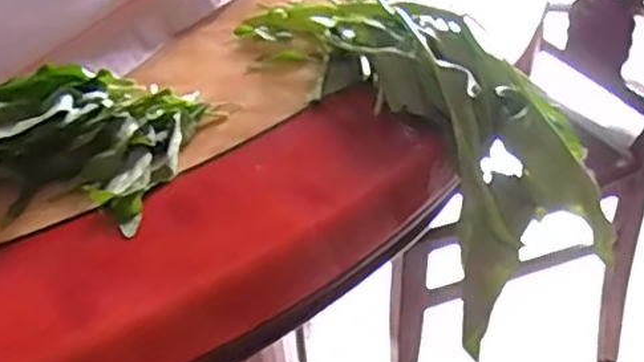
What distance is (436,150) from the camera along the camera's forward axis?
0.42 m

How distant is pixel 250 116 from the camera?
45.9 cm

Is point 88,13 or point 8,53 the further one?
point 88,13

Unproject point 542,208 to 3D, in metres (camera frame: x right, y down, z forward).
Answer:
(0.125, 0.016, 0.421)

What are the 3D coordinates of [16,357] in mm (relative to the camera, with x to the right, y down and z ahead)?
(-121, 70, 301)

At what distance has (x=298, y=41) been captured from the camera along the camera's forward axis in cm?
54.2

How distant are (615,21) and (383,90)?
75.8cm

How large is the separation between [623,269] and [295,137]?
0.85 meters

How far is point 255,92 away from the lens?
1.604ft

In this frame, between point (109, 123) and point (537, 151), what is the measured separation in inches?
9.42

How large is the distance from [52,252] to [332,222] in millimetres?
136

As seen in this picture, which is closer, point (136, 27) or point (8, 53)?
point (8, 53)

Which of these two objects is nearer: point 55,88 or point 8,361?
point 8,361

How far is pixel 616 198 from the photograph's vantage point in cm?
102.1

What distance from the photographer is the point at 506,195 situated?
1.381ft

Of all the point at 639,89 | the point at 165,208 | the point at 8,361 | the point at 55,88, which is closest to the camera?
the point at 8,361

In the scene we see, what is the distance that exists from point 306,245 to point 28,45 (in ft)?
0.75

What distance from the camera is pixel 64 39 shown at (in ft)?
1.60

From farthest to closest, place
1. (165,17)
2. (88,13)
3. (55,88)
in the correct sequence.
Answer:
(165,17) → (88,13) → (55,88)

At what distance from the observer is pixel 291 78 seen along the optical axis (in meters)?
0.50

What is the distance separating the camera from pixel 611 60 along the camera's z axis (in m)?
1.07

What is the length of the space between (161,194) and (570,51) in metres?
0.91

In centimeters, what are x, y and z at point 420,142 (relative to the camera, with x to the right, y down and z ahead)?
(5.5, -2.2, 41.7)
